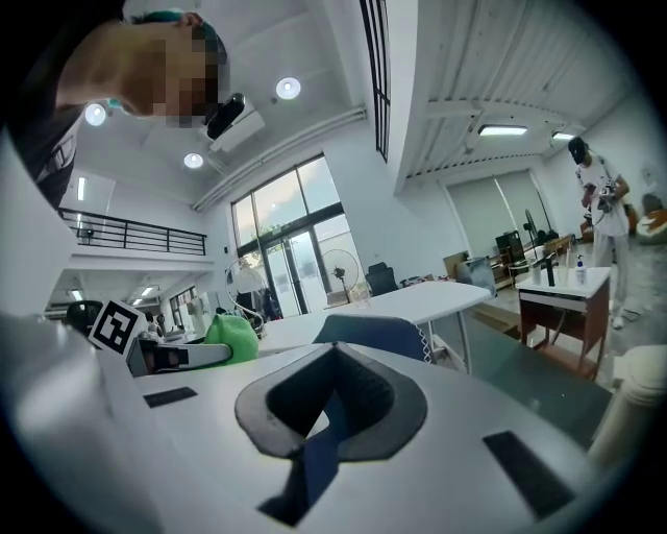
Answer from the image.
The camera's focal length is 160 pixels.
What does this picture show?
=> It shows a fisheye view of a bright, high-ceilinged indoor workspace with white tables, tall windows and people in it.
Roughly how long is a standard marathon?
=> About 42 kilometres
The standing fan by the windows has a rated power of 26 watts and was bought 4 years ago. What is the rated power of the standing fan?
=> The standing fan is rated at 26 watts.
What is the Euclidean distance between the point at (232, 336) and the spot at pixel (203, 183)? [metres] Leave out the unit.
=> 7.02
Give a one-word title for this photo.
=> Workshop
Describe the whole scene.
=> A wide fisheye view looks across a white-walled room with tall glass doors, ceiling lights and a railed upper level. White tables, a standing fan and a bright green object are in the middle, with dark gripper parts in the foreground. One person leans in at the upper left with a blurred face, and another in light clothing stands on the right.
